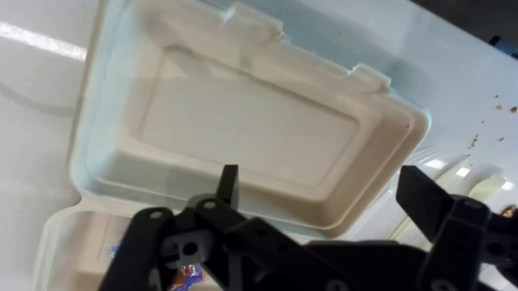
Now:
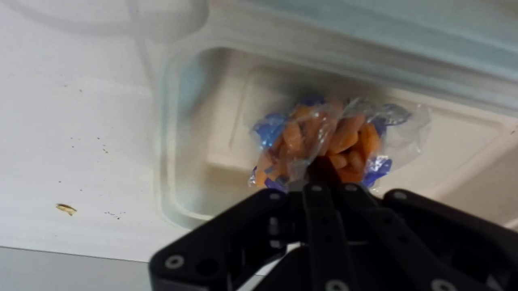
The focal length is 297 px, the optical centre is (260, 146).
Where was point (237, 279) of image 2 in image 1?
on the gripper
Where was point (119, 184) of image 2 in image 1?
out of view
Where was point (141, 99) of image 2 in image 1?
[25, 232]
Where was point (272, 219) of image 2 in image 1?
on the gripper
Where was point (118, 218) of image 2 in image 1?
out of view
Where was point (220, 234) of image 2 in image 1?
on the gripper
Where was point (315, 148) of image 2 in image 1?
hidden
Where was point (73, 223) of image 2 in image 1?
out of view
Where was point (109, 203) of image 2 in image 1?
out of view
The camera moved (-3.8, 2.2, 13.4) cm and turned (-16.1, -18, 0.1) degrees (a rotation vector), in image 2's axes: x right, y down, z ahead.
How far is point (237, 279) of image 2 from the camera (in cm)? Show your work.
Same point in image 1: it moves with the camera, so can't triangulate
Depth by eye: about 9.8 cm
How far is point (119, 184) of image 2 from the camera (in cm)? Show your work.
Same point in image 1: out of view, so can't triangulate
Depth by eye: about 25.9 cm
